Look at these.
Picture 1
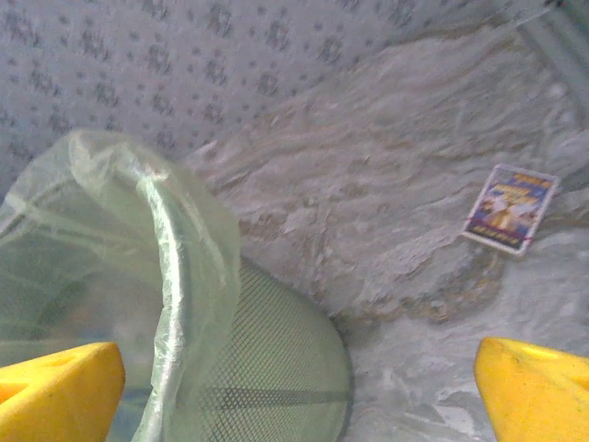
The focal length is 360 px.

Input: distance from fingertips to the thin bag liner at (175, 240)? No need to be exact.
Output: 10cm
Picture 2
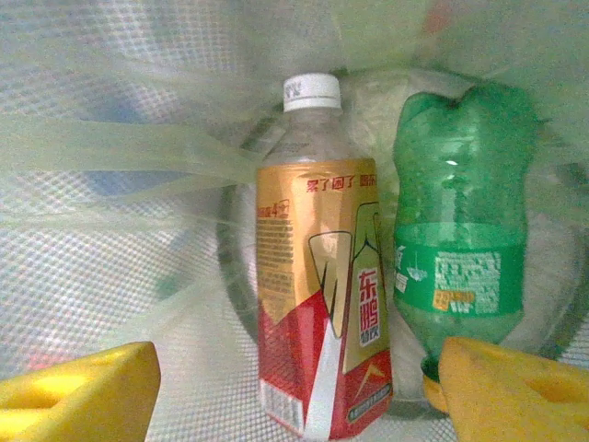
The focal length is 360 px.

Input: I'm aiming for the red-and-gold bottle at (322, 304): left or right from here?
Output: Right
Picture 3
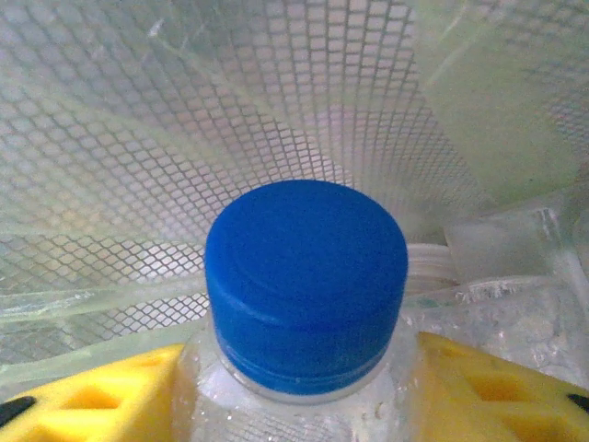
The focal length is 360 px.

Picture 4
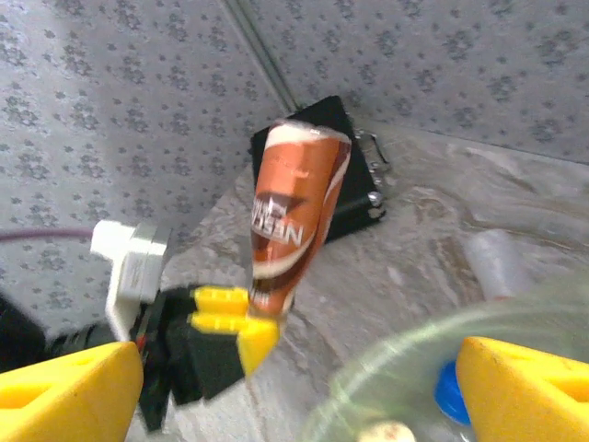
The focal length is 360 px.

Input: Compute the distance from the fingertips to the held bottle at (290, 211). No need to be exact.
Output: 15cm
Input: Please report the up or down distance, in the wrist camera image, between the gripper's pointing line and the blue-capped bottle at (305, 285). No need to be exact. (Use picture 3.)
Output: 4cm up
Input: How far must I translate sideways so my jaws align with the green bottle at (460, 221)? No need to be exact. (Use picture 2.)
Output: 7cm right
